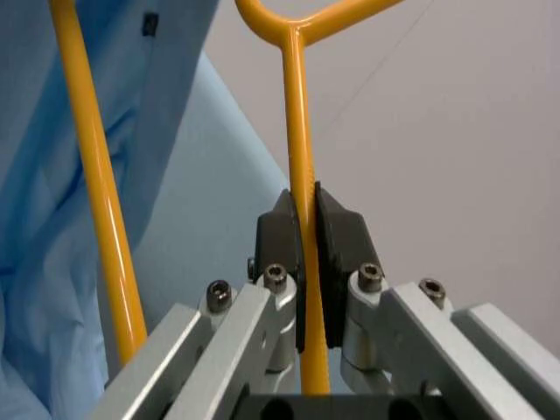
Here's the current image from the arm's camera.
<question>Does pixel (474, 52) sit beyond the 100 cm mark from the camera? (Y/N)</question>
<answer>N</answer>
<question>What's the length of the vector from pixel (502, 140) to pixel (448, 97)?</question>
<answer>The distance from pixel (502, 140) to pixel (448, 97) is 12.2 cm.</answer>
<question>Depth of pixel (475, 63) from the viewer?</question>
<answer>The z-distance from the camera to pixel (475, 63) is 57.8 cm.</answer>
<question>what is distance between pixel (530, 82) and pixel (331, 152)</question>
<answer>A straight line from pixel (530, 82) to pixel (331, 152) would be 40.0 cm long.</answer>
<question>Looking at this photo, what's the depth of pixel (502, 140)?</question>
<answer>From where the picture was taken, pixel (502, 140) is about 56.7 cm away.</answer>
